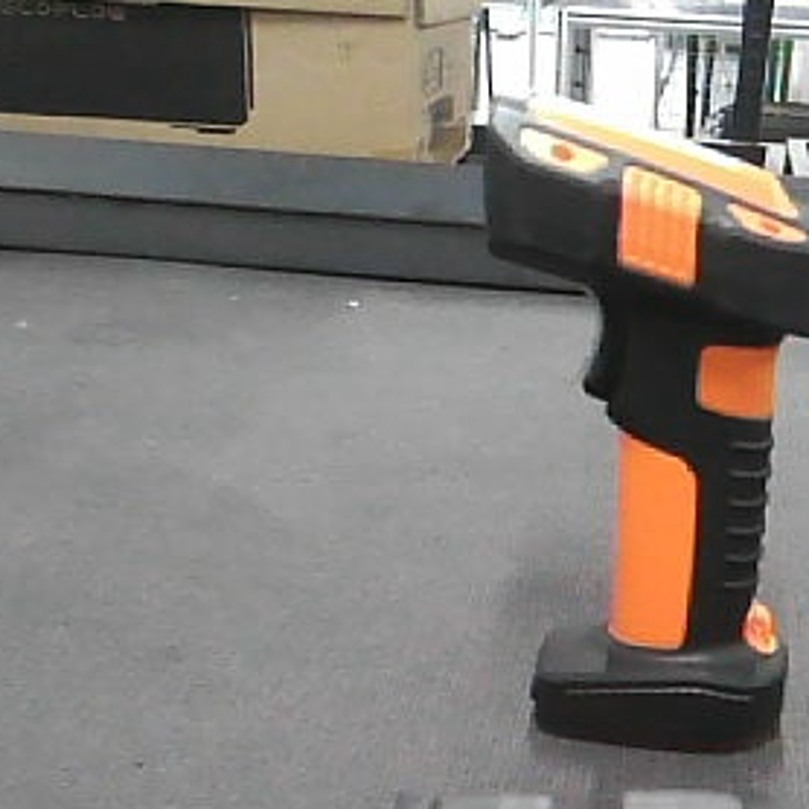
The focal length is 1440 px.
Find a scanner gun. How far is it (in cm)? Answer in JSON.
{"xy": [670, 414], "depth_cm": 40.8}
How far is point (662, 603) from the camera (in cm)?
43.4
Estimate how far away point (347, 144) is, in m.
0.96
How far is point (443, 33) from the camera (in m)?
0.99
